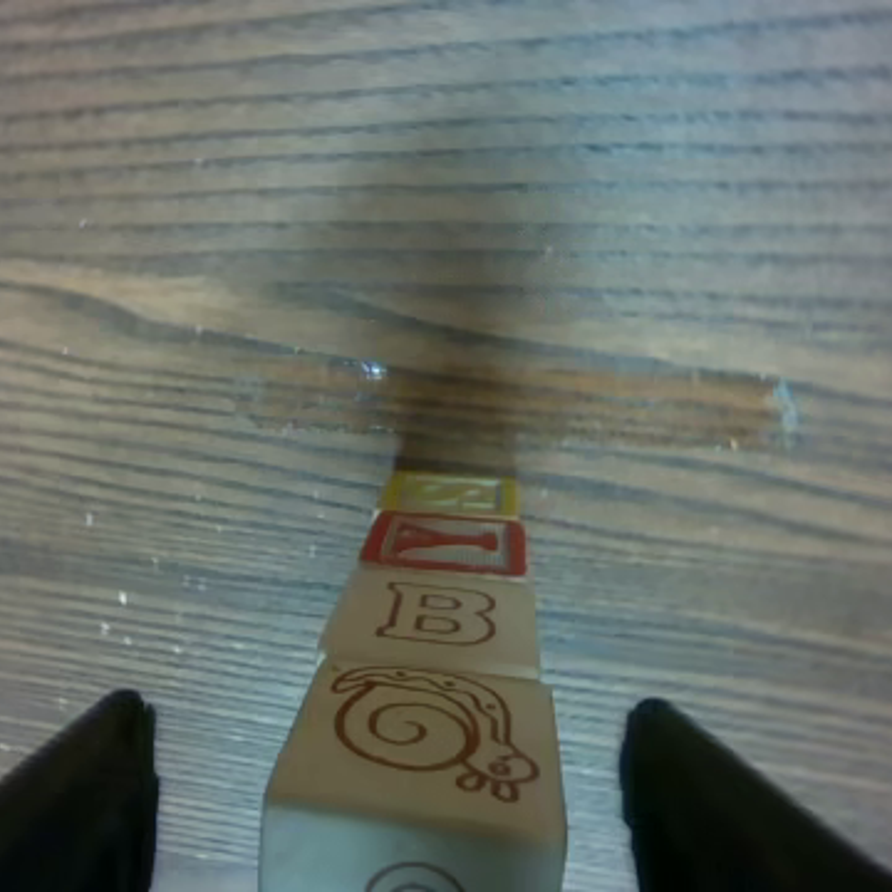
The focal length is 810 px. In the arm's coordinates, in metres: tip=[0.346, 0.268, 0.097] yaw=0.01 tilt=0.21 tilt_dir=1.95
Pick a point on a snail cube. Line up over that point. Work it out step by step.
Snail cube: pixel (412, 804)
Spot straight below the gripper: (407, 737)
Gap right in the picture ~ 0.002 m
Gap up in the picture ~ 0.003 m
Picture right, in the arm's axes = (cos(yaw), sin(yaw)) = (cos(0.01), sin(0.01)) = (1.000, 0.010)
Picture up, in the arm's axes = (-sin(yaw), cos(yaw)) = (-0.010, 1.000)
Move = gap right * picture right + gap up * picture up = 0.002 * (1.000, 0.010) + 0.003 * (-0.010, 1.000) = (0.002, 0.003) m
Goal = tip + move = (0.346, 0.268) + (0.002, 0.003) = (0.348, 0.271) m
Length of the move = sqrt(0.002**2 + 0.003**2) = 0.004 m
Lined up before moving (within 0.02 m)? 0.004 < 0.02, so yes
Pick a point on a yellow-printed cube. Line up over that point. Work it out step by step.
Yellow-printed cube: pixel (442, 494)
Spot straight below the gripper: (407, 737)
Gap right in the picture ~ 0.000 m
Gap up in the picture ~ 0.002 m
Picture right, in the arm's axes = (cos(yaw), sin(yaw)) = (cos(0.01), sin(0.01)) = (1.000, 0.010)
Picture up, in the arm's axes = (-sin(yaw), cos(yaw)) = (-0.010, 1.000)
Move = gap right * picture right + gap up * picture up = 0.000 * (1.000, 0.010) + 0.002 * (-0.010, 1.000) = (0.000, 0.002) m
Goal = tip + move = (0.346, 0.268) + (0.000, 0.002) = (0.346, 0.270) m
Length of the move = sqrt(0.000**2 + 0.002**2) = 0.002 m
Lined up before moving (within 0.02 m)? 0.002 < 0.02, so yes
